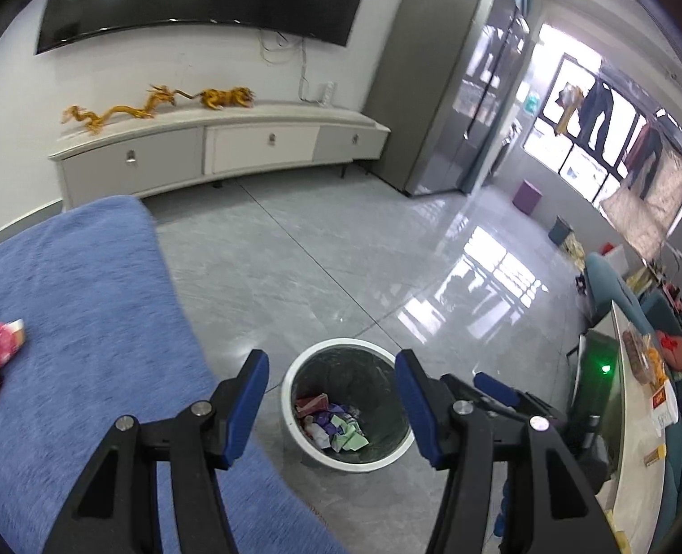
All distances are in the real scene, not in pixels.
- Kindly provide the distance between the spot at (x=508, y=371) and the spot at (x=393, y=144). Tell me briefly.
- The distance is about 1.512 metres.
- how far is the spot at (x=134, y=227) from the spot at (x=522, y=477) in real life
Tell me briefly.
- Close to 0.405 metres.
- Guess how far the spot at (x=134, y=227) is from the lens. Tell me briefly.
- It's about 0.275 metres away.
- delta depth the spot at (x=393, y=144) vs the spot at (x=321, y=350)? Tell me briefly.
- Approximately 1.192 metres.
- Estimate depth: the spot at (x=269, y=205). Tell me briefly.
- The spot at (x=269, y=205) sits about 1.250 metres away.
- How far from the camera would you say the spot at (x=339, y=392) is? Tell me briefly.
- That's 0.582 metres.
